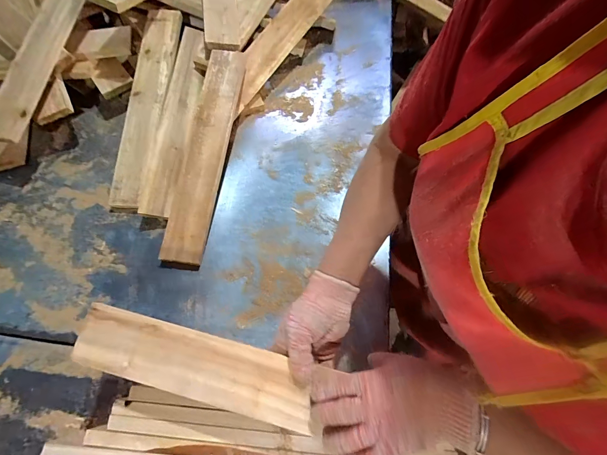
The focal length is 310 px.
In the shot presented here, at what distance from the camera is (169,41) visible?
2.571ft

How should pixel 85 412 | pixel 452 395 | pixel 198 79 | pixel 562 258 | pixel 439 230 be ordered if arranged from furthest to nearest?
pixel 198 79 → pixel 85 412 → pixel 452 395 → pixel 439 230 → pixel 562 258

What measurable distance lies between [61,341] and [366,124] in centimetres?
79.6

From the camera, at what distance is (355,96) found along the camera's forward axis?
0.835m

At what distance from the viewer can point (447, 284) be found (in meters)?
0.246

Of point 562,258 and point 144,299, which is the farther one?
point 144,299

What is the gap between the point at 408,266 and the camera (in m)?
0.709

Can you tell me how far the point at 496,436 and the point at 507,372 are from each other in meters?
0.121

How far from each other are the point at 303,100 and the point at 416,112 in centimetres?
58.1

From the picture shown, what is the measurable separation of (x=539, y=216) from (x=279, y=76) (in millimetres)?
821

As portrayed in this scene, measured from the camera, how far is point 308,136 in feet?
2.539

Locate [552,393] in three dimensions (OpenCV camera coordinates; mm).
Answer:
(167, 112, 208)

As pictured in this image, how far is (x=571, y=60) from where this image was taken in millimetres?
160

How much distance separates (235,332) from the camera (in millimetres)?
565

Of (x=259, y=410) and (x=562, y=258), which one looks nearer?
(x=562, y=258)

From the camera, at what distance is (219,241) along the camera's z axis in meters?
0.657

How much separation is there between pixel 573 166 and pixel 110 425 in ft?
1.971

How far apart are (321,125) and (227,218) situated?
1.123 feet

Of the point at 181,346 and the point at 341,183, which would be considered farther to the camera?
the point at 341,183

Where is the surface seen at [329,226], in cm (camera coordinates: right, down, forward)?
(5.5, -0.2, 65.8)

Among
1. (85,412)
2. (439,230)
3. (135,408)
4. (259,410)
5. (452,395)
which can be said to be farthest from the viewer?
(85,412)

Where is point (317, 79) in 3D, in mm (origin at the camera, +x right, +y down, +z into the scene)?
(39, -420, 876)

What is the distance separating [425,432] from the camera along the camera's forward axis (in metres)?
0.328
